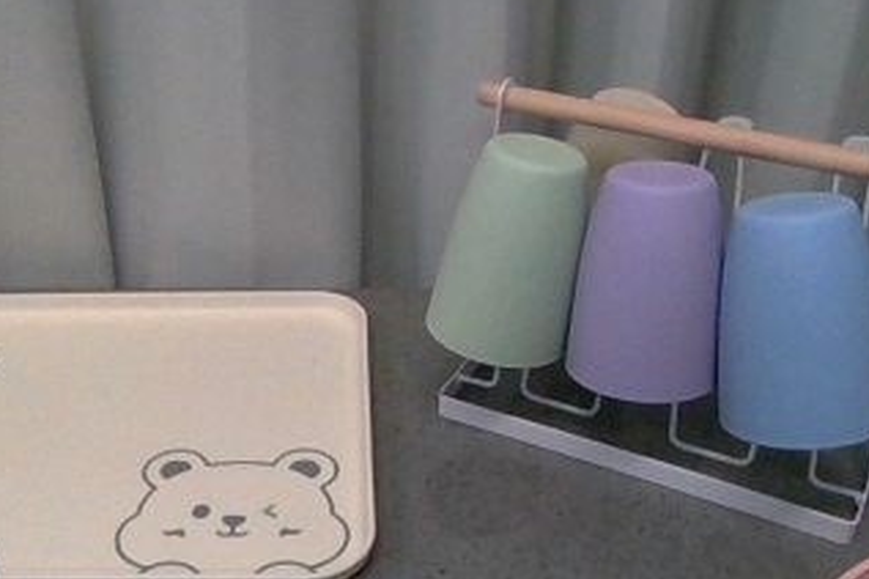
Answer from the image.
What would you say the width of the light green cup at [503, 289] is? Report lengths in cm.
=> 7.1 cm.
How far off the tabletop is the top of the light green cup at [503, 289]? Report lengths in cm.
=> 16.5 cm.
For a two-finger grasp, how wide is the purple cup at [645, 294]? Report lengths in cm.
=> 6.7 cm.
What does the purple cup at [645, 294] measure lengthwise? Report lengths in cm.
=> 12.0 cm.
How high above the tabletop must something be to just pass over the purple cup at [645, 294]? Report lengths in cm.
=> 16.4 cm.
